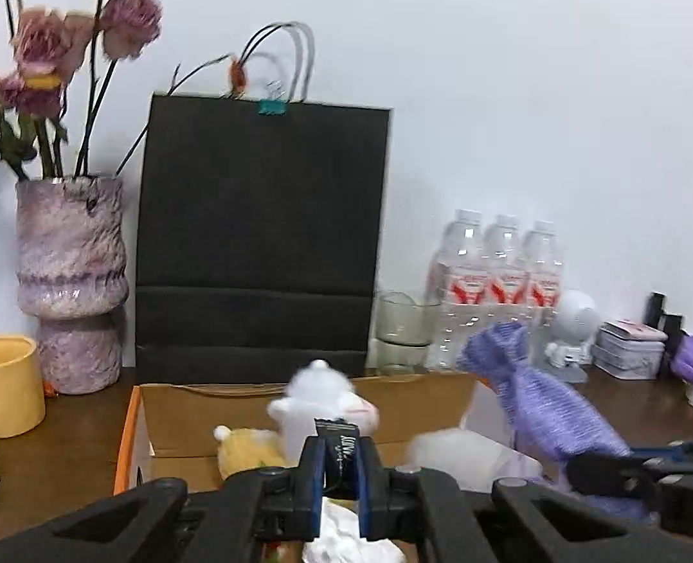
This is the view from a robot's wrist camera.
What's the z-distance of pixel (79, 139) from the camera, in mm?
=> It's roughly 517 mm from the lens.
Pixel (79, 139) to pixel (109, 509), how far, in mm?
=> Looks like 573 mm.
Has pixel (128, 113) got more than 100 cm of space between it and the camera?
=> No.
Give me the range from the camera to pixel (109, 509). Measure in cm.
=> About 7.5 cm.
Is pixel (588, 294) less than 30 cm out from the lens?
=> No.
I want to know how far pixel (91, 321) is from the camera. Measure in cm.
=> About 47.2 cm from the camera.
